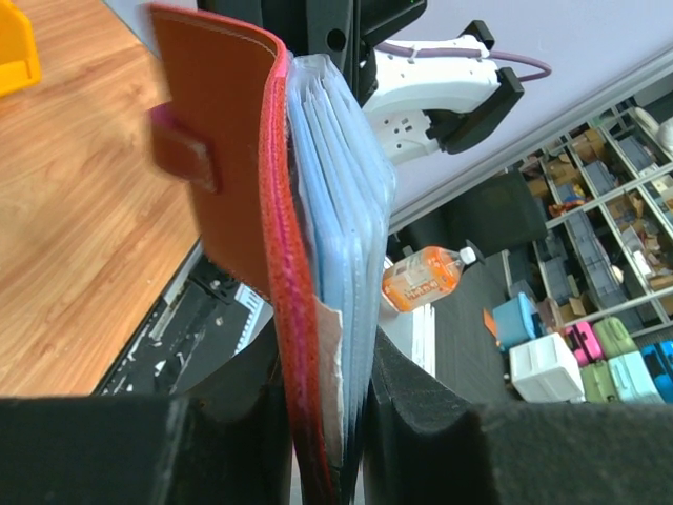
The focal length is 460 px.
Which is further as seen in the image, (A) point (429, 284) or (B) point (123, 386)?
(A) point (429, 284)

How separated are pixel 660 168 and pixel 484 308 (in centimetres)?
246.9

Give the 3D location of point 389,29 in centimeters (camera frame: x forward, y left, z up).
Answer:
(30.1, -3.5, 14.7)

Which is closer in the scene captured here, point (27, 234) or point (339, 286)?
point (339, 286)

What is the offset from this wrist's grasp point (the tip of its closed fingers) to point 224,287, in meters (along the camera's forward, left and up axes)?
(0.483, 0.155, -0.029)

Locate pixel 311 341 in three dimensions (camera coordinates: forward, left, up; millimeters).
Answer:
(75, 4, -15)

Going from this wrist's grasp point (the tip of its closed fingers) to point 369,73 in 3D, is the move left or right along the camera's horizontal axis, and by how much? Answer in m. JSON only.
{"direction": "right", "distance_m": 0.027}

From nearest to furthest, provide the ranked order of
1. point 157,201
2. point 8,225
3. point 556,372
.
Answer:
point 8,225
point 157,201
point 556,372

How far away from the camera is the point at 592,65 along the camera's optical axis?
73.1 cm

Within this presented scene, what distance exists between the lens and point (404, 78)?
386mm

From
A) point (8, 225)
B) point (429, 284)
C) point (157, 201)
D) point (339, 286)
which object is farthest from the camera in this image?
point (429, 284)

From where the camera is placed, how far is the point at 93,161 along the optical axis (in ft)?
1.838

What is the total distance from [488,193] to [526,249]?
109.15 inches

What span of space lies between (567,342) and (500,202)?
2057 mm

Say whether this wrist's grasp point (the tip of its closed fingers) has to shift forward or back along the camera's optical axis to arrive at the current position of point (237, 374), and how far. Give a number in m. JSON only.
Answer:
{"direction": "back", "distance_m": 0.059}

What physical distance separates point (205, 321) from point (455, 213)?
8.108ft

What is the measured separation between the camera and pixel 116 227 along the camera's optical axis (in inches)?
21.43

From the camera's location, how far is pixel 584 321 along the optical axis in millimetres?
4147

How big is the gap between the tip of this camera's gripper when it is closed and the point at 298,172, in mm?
76

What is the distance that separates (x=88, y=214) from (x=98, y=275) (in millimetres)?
78

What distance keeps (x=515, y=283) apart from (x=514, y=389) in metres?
1.544

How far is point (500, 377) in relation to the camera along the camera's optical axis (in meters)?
3.657

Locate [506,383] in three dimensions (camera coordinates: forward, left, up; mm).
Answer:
(3701, -1390, -1073)

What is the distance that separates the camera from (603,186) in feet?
17.005

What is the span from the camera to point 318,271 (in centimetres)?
7.3

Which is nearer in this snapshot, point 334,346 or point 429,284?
point 334,346

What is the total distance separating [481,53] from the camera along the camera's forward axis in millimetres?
449
